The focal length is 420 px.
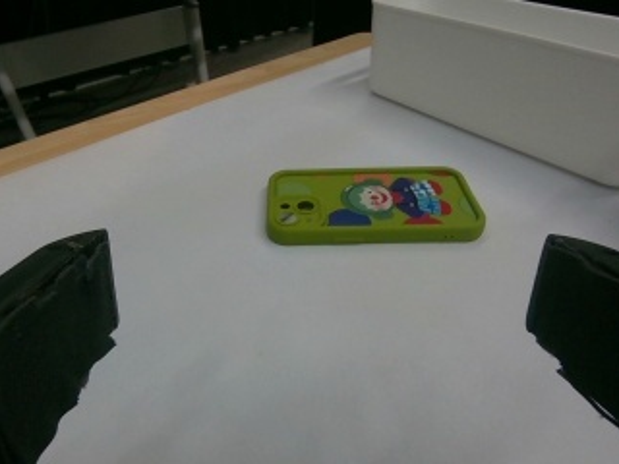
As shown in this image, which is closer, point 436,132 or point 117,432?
point 117,432

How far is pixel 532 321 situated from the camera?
8.9cm

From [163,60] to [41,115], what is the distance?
0.651 meters

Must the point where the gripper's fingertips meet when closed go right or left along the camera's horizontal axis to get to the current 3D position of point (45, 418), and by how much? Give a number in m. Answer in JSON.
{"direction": "left", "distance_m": 0.044}

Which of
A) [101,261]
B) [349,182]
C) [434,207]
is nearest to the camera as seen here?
[101,261]

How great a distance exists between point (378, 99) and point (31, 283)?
17.34 inches

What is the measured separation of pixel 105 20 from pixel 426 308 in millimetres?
1825

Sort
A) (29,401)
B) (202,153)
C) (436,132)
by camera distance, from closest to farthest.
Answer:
(29,401) → (202,153) → (436,132)

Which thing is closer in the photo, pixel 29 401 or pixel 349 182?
pixel 29 401

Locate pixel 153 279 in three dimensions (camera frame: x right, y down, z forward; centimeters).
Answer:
(-9.9, 3.0, 26.1)

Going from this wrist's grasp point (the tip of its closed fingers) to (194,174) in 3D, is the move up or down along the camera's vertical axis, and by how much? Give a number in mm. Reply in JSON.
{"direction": "up", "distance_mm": 56}

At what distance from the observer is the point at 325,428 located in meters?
0.195

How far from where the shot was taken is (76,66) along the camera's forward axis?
1516 millimetres

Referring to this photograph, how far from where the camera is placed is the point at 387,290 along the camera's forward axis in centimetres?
25.9

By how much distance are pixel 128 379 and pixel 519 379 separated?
0.198m

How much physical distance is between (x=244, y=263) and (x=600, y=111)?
0.279 metres

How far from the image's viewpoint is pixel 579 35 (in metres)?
0.388

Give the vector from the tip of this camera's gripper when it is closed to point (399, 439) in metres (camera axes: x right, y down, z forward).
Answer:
(0.038, 0.087, 0.079)

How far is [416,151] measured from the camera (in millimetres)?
379

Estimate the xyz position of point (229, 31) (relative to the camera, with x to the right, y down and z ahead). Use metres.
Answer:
(-0.456, -1.133, 2.345)

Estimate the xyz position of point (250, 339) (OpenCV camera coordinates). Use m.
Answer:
(-0.033, 0.059, 0.230)

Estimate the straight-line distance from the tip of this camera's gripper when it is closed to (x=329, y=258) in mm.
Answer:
165

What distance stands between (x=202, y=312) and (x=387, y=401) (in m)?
0.113

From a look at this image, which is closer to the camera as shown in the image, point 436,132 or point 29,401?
point 29,401

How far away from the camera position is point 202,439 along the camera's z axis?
18.9 centimetres

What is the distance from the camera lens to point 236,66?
2.216 meters

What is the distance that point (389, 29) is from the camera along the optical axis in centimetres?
40.9
